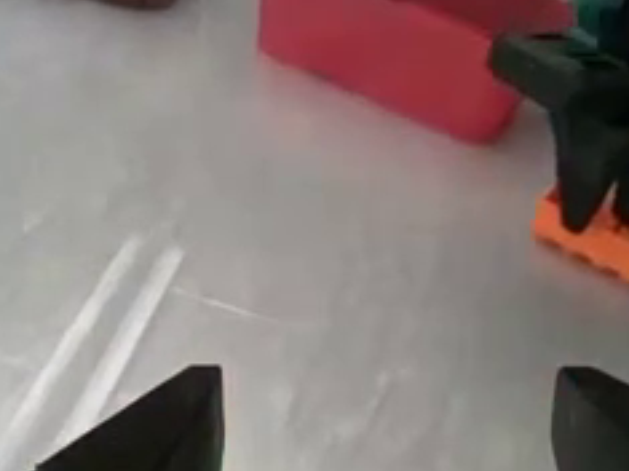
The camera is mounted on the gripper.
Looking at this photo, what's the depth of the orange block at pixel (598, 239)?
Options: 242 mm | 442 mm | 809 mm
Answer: 442 mm
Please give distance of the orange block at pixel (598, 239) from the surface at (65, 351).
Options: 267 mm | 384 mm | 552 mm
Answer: 267 mm
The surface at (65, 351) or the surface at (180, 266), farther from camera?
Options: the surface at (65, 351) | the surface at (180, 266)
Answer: the surface at (180, 266)
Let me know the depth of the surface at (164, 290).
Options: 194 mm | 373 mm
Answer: 373 mm
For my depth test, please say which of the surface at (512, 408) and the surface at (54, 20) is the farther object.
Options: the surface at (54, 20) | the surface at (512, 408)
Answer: the surface at (54, 20)
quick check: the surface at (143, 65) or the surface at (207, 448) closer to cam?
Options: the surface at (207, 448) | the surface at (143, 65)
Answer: the surface at (207, 448)
